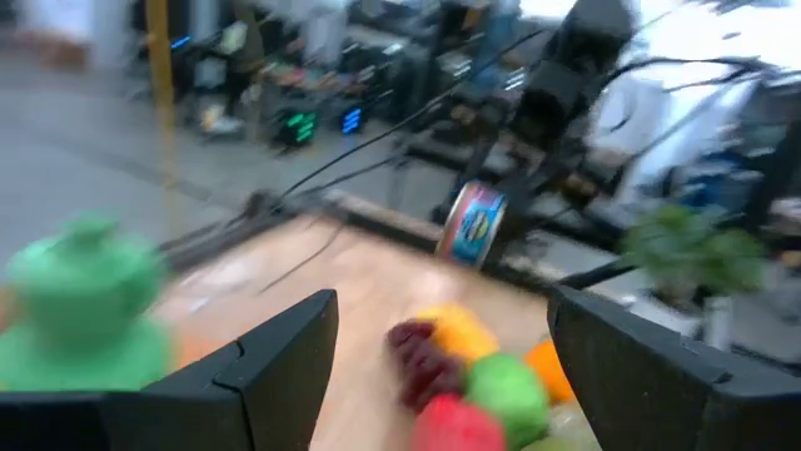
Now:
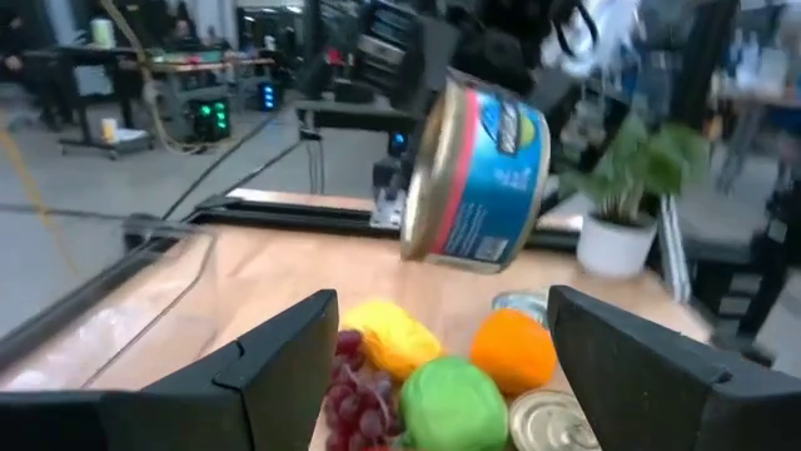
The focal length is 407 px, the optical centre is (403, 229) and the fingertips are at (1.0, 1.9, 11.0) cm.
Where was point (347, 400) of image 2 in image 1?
[425, 363]
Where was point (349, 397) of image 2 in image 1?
[429, 360]
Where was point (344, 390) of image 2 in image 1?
[423, 357]
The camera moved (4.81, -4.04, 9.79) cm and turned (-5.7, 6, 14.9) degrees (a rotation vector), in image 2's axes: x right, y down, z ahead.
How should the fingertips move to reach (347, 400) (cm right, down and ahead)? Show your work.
In image 1: (425, 363)
Lens distortion: small
Without the rotation = (425, 363) rotated by (5.7, -6, -14.9) degrees = (410, 315)
Disparity in y = 315 - 400 = -85 px
Pixels from centre = 315 - 229 = 86 px
Depth = (focal length · move down - pixels from centre · move ahead) / disparity = (407 · (-4.04) - 86 · 9.79) / (-85) = (-1644.28 - 841.94) / (-85) = -2486.22 / (-85) = 29.2 cm
Right of the camera = (x - centre x) · depth / focal length = (347 - 403) · 29.2 / 407 = -4.0 cm
Down from the camera = (y - centre y) · depth / focal length = (400 - 229) · 29.2 / 407 = 12.3 cm
Offset = (right, down, depth) - fingertips = (-4.0, 12.3, 29.2) - (1.0, 1.9, 11.0) = (-5.0, 10.4, 18.2) cm
Between the fingers? no
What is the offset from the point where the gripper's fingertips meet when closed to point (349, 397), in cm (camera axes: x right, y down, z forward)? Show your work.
In image 1: (429, 360)
Lens distortion: small
Without the rotation = (429, 360) rotated by (5.7, -6, -14.9) degrees = (413, 311)
Disparity in y = 311 - 397 = -86 px
Pixels from centre = 311 - 229 = 82 px
Depth = (focal length · move down - pixels from centre · move ahead) / disparity = (407 · (-4.04) - 82 · 9.79) / (-86) = (-1644.28 - 802.78) / (-86) = -2447.06 / (-86) = 28.5 cm
Right of the camera = (x - centre x) · depth / focal length = (349 - 403) · 28.5 / 407 = -3.8 cm
Down from the camera = (y - centre y) · depth / focal length = (397 - 229) · 28.5 / 407 = 11.8 cm
Offset = (right, down, depth) - fingertips = (-3.8, 11.8, 28.5) - (1.0, 1.9, 11.0) = (-4.8, 9.9, 17.5) cm
Between the fingers? no
